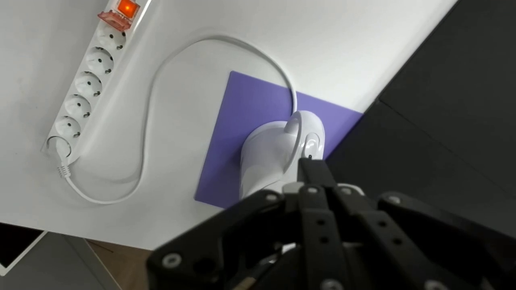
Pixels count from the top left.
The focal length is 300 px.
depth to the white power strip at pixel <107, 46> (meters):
0.422
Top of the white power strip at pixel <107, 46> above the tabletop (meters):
0.039
